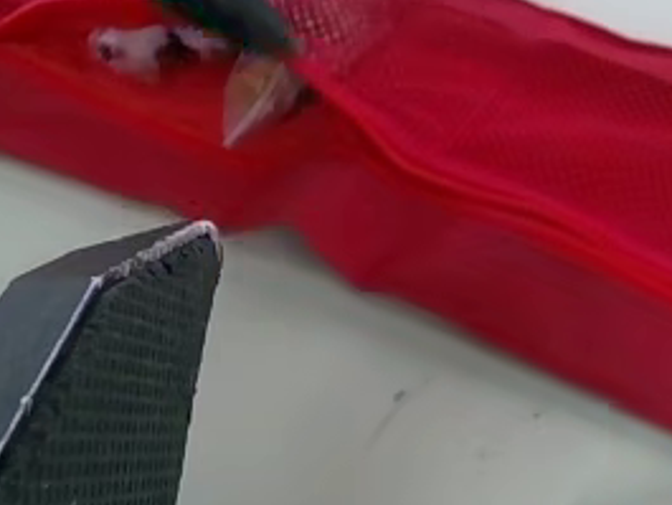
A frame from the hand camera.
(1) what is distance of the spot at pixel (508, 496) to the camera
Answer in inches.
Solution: It's 9.7 in away.
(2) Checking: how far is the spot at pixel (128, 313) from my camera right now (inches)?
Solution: Close to 3.2 in.
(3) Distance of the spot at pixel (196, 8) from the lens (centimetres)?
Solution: The spot at pixel (196, 8) sits about 28.2 cm away.
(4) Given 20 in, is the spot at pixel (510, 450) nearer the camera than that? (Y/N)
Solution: Y
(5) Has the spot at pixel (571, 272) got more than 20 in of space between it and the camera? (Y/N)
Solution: N
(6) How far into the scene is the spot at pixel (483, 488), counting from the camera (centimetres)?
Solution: It's about 24.9 cm away.
